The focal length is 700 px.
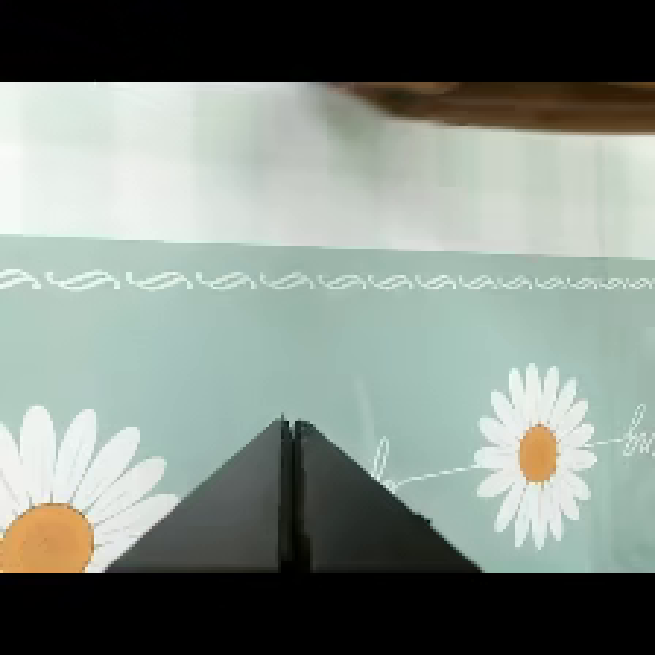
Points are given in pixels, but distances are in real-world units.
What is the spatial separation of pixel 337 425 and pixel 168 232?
0.135m

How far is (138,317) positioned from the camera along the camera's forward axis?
1.053 feet

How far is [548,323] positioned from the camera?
470 millimetres

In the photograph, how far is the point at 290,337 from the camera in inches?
14.32

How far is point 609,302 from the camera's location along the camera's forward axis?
505mm

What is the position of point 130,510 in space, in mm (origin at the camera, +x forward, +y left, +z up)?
(316, 79, -77)

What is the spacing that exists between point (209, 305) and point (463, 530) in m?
0.210

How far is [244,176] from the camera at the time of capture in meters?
0.351

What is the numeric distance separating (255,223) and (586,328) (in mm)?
264

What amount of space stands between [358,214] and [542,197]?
15.5cm

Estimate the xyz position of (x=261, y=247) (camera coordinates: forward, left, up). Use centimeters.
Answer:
(35.6, 2.2, 4.7)

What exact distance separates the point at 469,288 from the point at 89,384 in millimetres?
237

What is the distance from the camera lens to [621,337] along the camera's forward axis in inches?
20.15

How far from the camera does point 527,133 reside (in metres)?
0.462

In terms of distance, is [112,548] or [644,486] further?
[644,486]

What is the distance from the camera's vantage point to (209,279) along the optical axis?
0.340 m

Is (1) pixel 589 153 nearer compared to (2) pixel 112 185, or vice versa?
(2) pixel 112 185

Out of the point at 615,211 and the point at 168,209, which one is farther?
the point at 615,211

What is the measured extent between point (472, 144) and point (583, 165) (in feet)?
0.354

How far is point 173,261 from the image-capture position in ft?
1.085

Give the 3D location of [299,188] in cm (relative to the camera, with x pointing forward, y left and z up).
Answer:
(36.9, 0.3, 7.9)
